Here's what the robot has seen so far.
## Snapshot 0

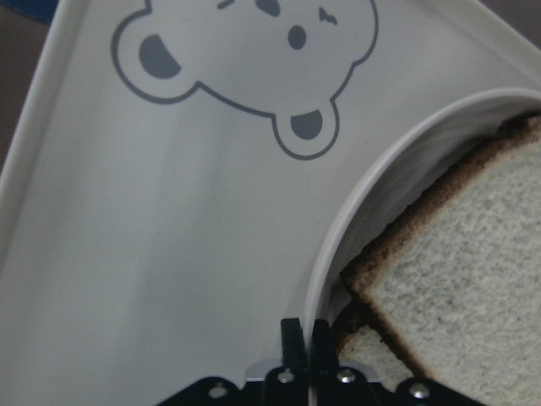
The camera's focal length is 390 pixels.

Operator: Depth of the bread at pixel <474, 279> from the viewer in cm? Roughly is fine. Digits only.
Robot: 15
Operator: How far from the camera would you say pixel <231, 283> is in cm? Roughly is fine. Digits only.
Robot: 18
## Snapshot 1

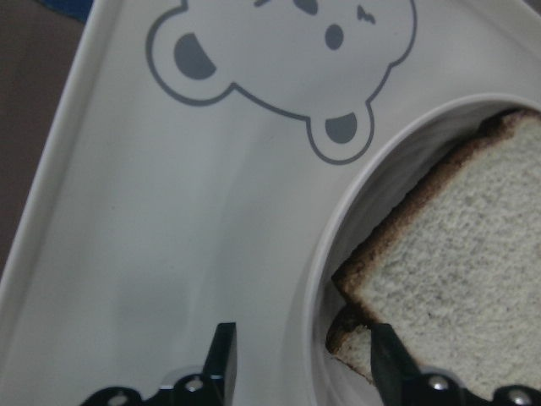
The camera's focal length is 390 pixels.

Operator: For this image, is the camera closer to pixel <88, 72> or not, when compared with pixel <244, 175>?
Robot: Yes.
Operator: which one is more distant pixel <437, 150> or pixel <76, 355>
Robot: pixel <437, 150>
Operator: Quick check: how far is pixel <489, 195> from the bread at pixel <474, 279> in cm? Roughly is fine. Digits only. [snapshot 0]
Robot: 3
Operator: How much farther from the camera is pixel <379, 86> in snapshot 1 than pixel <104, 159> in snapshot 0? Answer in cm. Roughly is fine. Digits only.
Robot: 4
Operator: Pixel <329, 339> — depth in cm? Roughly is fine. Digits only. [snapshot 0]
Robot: 14
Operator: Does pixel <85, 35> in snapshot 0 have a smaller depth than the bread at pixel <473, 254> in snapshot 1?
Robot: Yes.
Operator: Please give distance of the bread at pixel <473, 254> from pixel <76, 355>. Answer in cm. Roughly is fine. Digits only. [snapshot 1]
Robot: 16
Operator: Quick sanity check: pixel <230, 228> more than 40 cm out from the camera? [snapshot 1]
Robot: No.
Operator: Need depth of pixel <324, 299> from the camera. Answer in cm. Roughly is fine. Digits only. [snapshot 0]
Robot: 16
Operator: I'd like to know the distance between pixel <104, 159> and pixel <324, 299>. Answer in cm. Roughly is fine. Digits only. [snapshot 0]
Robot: 10
